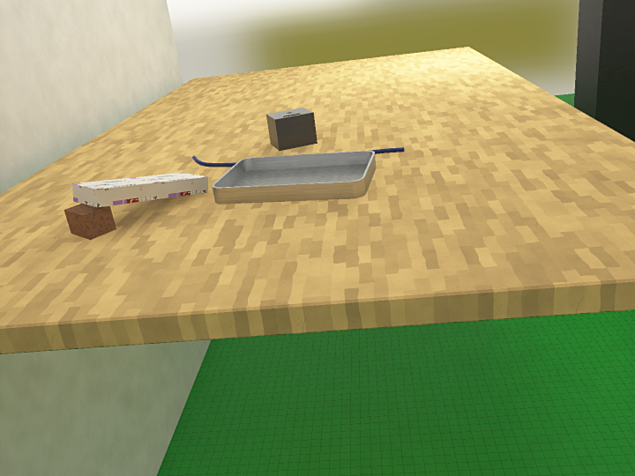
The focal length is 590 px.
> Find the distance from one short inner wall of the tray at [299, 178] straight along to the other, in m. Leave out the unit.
0.199
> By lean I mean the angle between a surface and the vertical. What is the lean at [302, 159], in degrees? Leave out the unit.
1
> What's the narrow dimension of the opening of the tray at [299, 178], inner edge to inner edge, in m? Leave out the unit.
0.135
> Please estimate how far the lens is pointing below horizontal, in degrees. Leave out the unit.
23
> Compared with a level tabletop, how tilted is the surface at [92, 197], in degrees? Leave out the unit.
77
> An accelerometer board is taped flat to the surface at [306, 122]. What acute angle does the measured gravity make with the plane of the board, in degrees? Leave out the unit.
0
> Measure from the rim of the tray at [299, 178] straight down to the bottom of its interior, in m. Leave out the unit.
0.019
